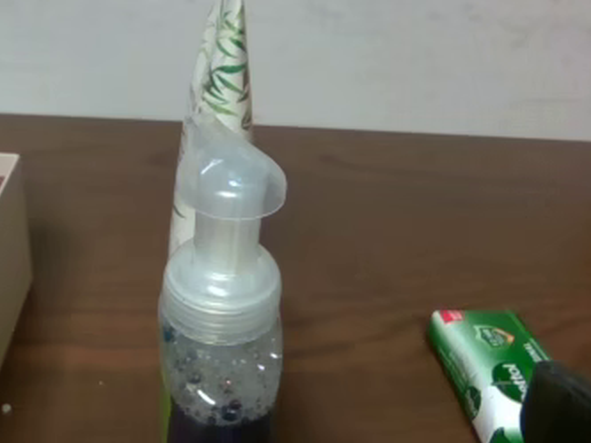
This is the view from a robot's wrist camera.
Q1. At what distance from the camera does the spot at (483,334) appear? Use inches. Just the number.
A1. 13.5

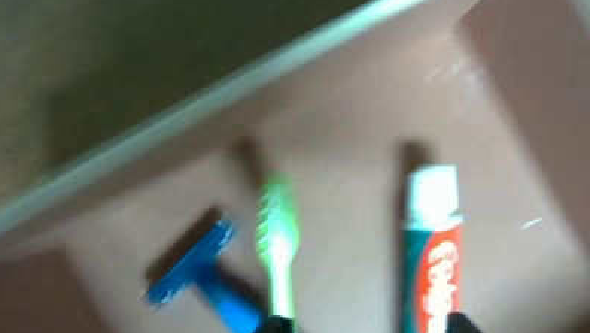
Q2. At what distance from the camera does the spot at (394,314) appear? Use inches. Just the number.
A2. 7.9

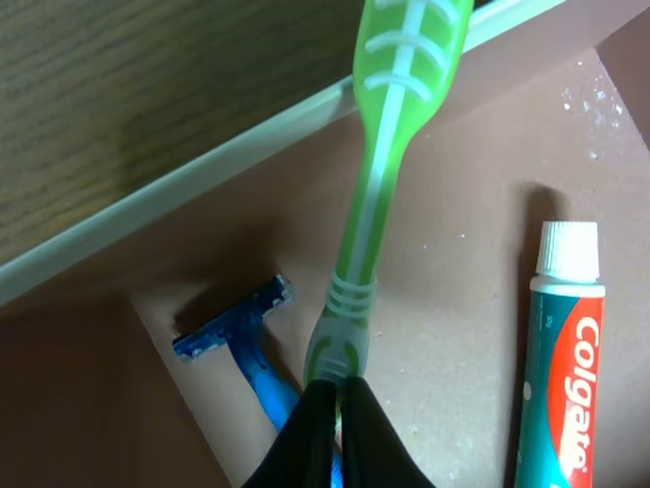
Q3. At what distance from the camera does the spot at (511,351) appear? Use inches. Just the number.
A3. 6.0

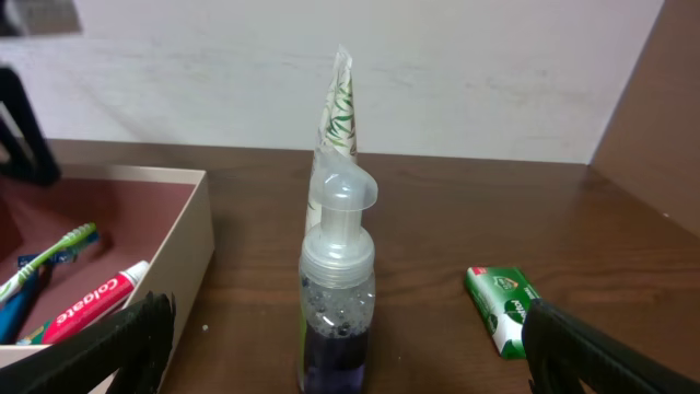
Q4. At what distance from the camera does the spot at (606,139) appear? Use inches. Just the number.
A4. 24.6

